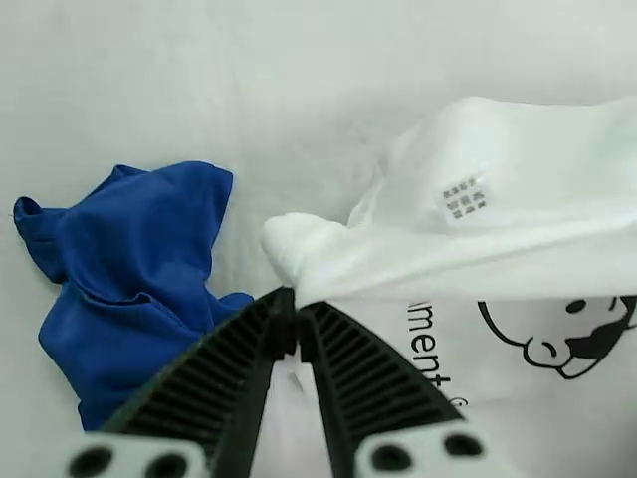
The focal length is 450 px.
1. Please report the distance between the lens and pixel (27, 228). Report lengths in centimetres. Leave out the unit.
28.6
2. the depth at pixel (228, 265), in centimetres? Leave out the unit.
29.6
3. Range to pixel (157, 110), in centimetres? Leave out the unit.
30.5
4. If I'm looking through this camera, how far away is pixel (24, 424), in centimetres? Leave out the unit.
31.5
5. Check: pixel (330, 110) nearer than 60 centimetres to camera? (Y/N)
Y
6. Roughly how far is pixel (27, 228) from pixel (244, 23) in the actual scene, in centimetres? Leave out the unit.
19.2
